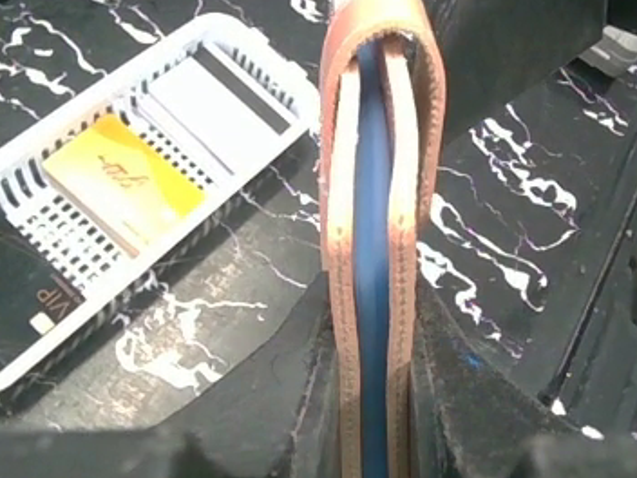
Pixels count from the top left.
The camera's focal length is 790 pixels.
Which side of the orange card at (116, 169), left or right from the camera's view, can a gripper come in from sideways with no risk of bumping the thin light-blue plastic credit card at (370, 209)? Left.
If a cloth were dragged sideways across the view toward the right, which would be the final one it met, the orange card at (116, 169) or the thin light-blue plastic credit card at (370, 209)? The thin light-blue plastic credit card.
